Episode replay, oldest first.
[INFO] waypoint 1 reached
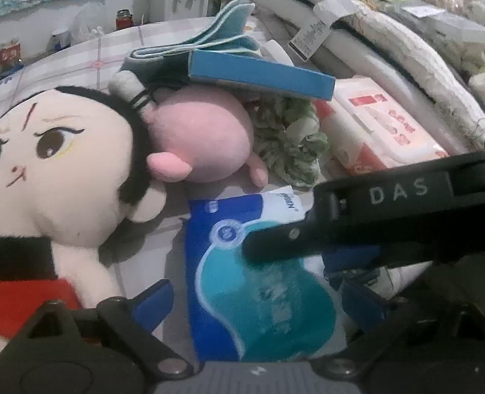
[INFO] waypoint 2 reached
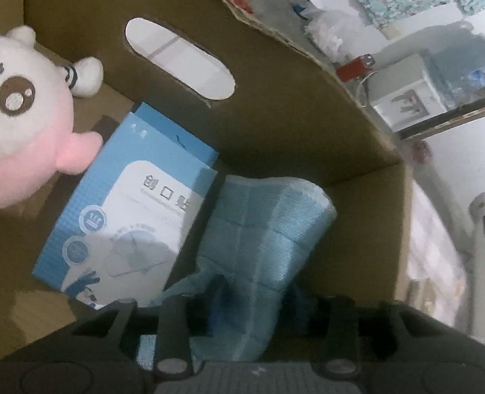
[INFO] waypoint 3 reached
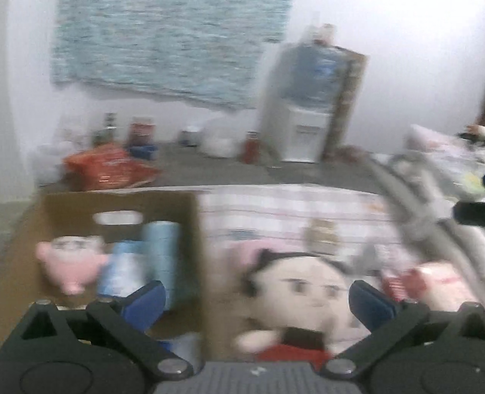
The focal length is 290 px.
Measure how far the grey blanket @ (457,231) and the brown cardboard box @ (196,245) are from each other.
That's roughly 54.4cm.

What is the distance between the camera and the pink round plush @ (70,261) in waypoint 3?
The pink round plush @ (70,261) in waypoint 3 sits about 34.5cm away.

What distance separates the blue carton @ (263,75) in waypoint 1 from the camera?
It's 19.9cm away.

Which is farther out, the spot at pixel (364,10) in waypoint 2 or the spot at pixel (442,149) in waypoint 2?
I'd go with the spot at pixel (442,149) in waypoint 2.

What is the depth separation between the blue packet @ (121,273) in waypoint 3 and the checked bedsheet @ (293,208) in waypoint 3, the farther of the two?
Just about 25.3cm.

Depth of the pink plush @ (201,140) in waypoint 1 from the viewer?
Close to 20.2cm.

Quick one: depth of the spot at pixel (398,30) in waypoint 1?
It's 30.5cm away.

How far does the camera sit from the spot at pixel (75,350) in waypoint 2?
The camera is 6.2cm from the spot at pixel (75,350) in waypoint 2.

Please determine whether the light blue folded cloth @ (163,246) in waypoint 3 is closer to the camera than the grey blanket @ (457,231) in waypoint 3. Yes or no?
yes

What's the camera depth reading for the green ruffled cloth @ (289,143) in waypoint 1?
25.5cm, roughly.

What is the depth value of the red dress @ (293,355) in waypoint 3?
Roughly 27.7cm from the viewpoint.

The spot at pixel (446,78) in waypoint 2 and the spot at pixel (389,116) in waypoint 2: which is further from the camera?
I'd go with the spot at pixel (389,116) in waypoint 2.

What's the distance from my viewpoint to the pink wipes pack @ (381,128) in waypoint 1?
26.8cm or so.

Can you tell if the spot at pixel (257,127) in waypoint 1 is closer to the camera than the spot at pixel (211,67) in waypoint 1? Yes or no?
no

